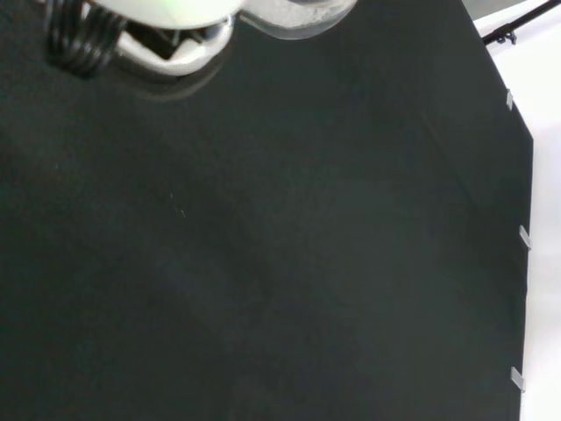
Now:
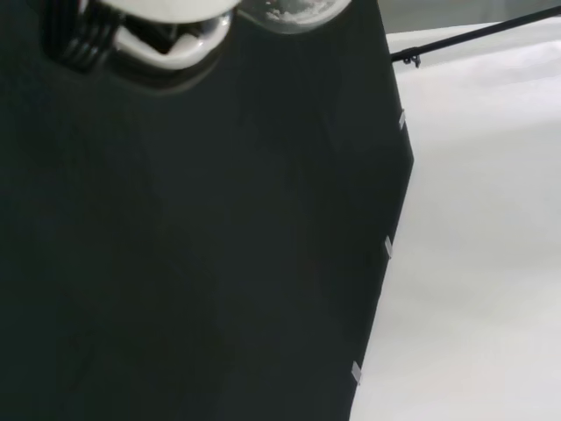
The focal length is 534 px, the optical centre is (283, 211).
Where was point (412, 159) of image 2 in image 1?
[531, 138]
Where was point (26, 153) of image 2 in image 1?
[137, 199]
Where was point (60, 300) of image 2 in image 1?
[191, 334]
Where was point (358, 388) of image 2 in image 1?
[522, 394]
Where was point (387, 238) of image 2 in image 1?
[522, 228]
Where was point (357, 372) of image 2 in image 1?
[518, 378]
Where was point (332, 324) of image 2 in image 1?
[479, 329]
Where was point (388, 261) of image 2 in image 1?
[528, 253]
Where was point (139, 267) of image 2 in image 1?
[261, 293]
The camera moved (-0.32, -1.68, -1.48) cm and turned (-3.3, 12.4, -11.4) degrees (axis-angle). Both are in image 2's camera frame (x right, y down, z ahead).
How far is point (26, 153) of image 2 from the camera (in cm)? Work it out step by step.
Match in image 1: (137, 199)
Lens distortion: small
Without the rotation = (137, 199) rotated by (3.3, -12.4, 11.4) degrees = (12, 122)
Disparity in y = 122 - 153 = -31 px
Pixels from centre = 122 - 211 = -89 px
Depth = (focal length · move down - pixels from centre · move ahead) / disparity = (534 · (-1.68) - (-89) · (-1.48)) / (-31) = (-897.12 - 131.72) / (-31) = -1028.84 / (-31) = 33.2 cm
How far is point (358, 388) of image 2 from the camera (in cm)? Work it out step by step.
Match in image 1: (522, 394)
Lens distortion: small
Without the rotation = (522, 394) rotated by (3.3, -12.4, 11.4) degrees = (358, 379)
Disparity in y = 379 - 388 = -9 px, too small to triangulate
Estimated depth ≈ 82.6 cm
